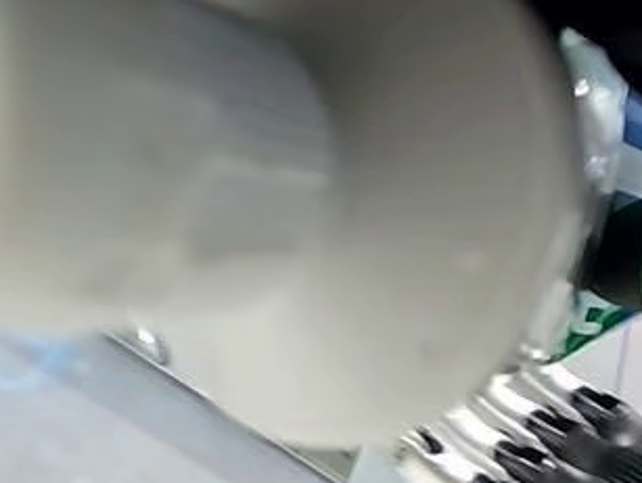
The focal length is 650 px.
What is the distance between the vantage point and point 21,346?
1.509ft

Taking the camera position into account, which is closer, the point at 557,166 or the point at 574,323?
the point at 557,166

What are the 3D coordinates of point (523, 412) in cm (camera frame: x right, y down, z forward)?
(5.8, 4.9, 18.0)

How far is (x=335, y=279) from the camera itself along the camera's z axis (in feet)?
0.192

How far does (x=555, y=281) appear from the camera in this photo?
0.063 metres

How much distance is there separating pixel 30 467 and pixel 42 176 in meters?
0.462

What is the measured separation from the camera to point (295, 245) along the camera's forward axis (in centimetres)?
5.5

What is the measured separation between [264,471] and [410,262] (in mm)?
517

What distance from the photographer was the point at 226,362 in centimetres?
6.2

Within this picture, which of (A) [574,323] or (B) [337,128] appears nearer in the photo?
(B) [337,128]

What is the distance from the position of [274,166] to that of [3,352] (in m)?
0.458

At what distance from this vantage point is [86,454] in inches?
18.27

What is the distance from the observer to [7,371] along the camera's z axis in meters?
0.451

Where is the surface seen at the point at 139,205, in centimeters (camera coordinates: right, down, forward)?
(-1.1, -0.2, 4.2)

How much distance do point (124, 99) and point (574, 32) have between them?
0.142 ft

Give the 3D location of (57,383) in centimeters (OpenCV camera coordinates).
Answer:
(-17.7, 9.8, 46.6)

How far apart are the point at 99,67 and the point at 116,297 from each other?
0.050 ft

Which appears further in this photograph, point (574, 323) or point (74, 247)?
point (574, 323)

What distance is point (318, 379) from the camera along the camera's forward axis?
62 millimetres

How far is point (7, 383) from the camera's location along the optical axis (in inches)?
17.66
